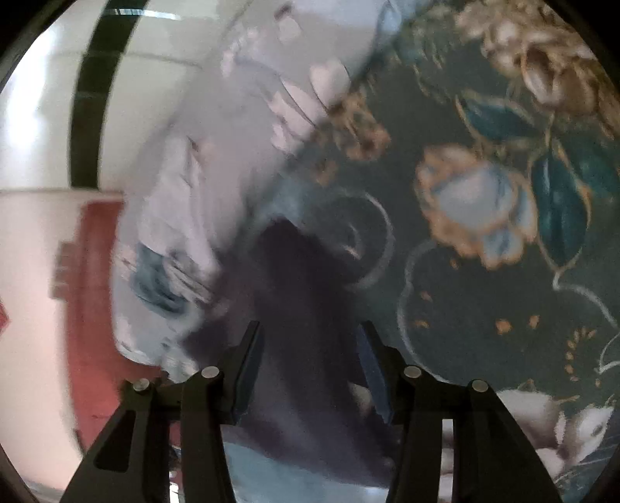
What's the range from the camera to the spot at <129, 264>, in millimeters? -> approximately 804mm
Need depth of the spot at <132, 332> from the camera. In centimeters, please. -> approximately 69.6cm
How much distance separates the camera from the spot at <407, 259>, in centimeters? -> approximately 15.1cm
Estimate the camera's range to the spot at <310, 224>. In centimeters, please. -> approximately 22.8cm
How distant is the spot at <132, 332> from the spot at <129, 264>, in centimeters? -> approximately 29.1cm
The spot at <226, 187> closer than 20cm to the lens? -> no
